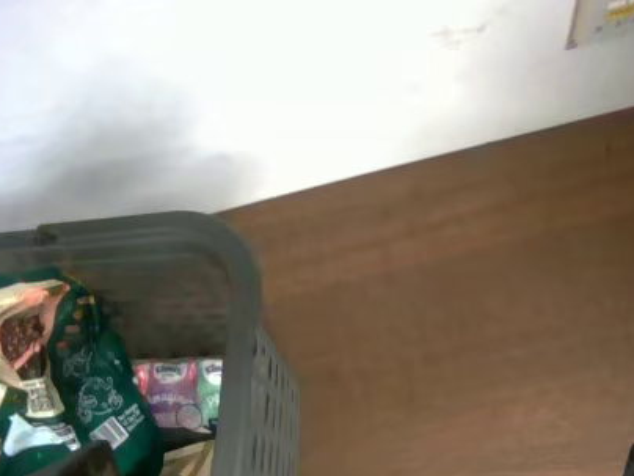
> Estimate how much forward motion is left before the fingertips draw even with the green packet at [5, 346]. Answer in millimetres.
278
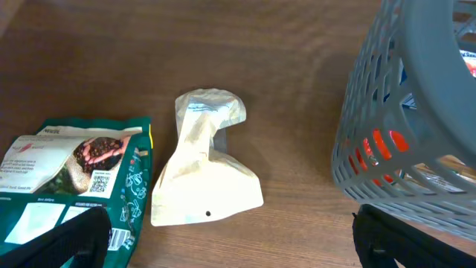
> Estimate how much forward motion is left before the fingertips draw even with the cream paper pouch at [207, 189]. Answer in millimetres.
182
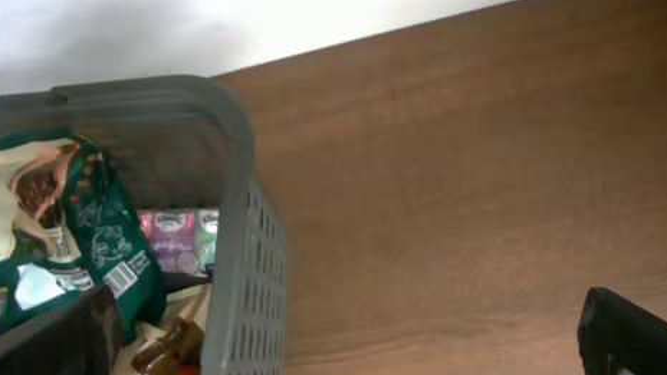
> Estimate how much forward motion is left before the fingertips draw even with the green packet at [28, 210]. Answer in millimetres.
275
